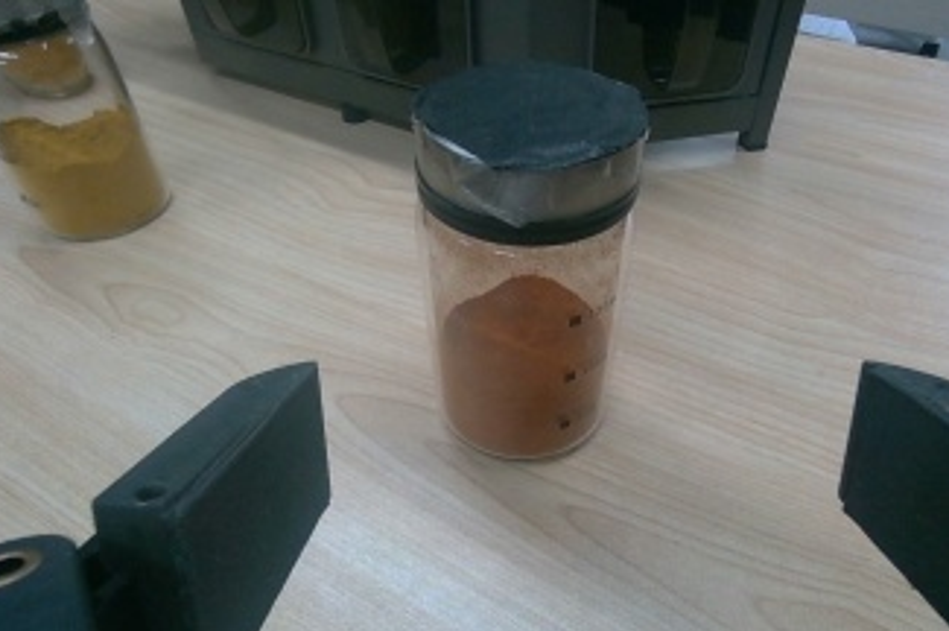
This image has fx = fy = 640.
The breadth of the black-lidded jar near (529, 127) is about five centimetres.
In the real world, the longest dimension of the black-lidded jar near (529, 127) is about eleven centimetres.
